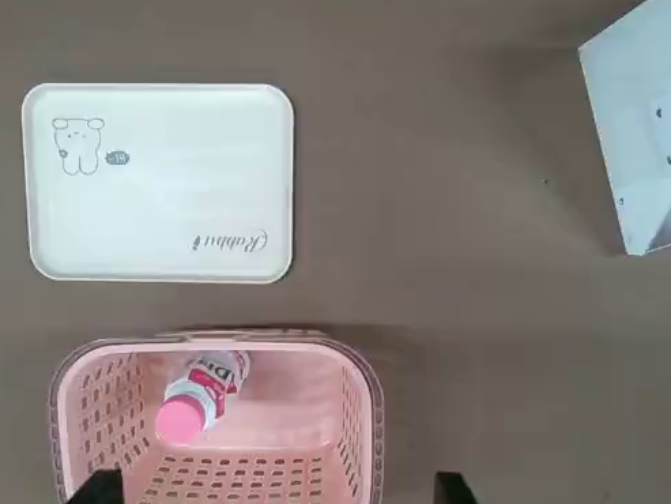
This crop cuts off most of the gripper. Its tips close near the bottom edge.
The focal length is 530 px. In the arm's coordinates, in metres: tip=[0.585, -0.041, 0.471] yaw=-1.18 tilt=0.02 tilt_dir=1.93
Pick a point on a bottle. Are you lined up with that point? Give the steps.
Bottle: at (196, 397)
Where the gripper would land: (315, 301)
Error right in the picture ≈ -0.099 m
Error up in the picture ≈ -0.062 m
Picture right, in the arm's axes = (cos(yaw), sin(yaw)) = (cos(-1.18), sin(-1.18)) = (0.381, -0.925)
Picture up, in the arm's axes = (-sin(yaw), cos(yaw)) = (0.925, 0.381)
Move = error right * picture right + error up * picture up = -0.099 * (0.381, -0.925) + (-0.062) * (0.925, 0.381) = (-0.095, 0.068) m
Target = tip + move = (0.585, -0.041) + (-0.095, 0.068) = (0.490, 0.027) m
Length of the move = sqrt((-0.095)^2 + 0.068^2) = 0.117 m
Lined up (within 0.02 m)? 0.117 >= 0.02, so no
